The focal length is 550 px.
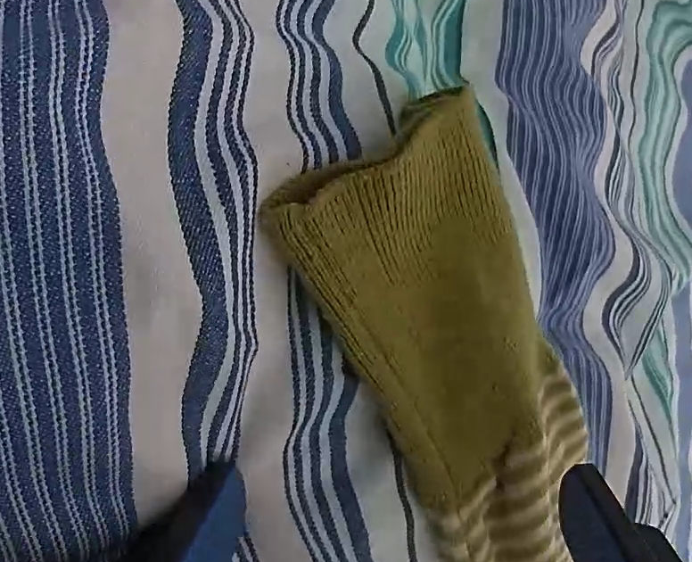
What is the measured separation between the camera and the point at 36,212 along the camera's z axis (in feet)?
0.24

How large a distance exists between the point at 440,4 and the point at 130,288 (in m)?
0.13

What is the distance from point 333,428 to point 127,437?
0.158 feet

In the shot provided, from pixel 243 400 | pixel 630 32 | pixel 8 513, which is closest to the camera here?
pixel 8 513

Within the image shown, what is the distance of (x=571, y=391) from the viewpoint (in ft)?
0.54

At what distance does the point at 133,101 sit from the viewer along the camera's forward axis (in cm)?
8.4

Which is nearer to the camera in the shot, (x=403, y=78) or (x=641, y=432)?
(x=403, y=78)

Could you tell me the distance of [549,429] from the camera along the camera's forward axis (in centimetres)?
15.4

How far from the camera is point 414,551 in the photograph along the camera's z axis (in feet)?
0.43

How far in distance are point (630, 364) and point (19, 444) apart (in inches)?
10.93

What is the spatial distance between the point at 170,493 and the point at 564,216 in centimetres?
17.3

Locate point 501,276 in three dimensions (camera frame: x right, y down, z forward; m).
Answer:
(0.040, -0.001, 0.136)

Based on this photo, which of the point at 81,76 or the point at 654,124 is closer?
the point at 81,76

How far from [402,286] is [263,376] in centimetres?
3.8

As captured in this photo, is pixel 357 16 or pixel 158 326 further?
pixel 357 16

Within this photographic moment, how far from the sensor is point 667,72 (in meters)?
0.28

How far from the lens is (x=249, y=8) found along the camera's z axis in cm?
9.9

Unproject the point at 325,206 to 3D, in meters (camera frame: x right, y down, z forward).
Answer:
(-0.004, -0.015, 0.107)

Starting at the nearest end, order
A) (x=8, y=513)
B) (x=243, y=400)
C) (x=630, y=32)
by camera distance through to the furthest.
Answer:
(x=8, y=513), (x=243, y=400), (x=630, y=32)

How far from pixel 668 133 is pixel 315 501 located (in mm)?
311

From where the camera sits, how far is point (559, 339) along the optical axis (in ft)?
0.69

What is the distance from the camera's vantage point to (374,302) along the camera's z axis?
11.8cm

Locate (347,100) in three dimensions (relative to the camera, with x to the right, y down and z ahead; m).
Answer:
(0.000, -0.041, 0.120)
